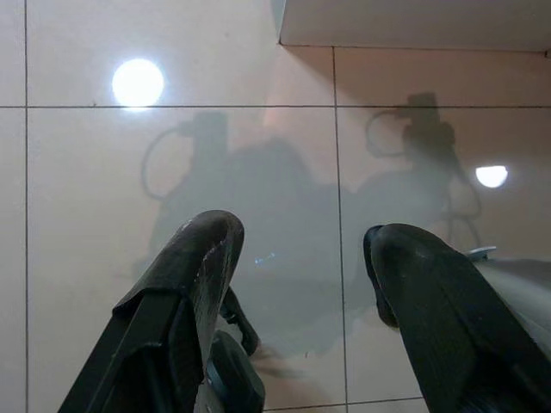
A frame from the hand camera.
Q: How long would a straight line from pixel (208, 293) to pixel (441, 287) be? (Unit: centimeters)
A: about 4.9 cm
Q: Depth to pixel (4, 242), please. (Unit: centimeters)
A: about 60.8 cm
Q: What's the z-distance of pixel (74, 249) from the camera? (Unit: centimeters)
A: about 62.5 cm
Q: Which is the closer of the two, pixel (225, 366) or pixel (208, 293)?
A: pixel (208, 293)
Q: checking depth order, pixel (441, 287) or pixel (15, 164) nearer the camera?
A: pixel (441, 287)
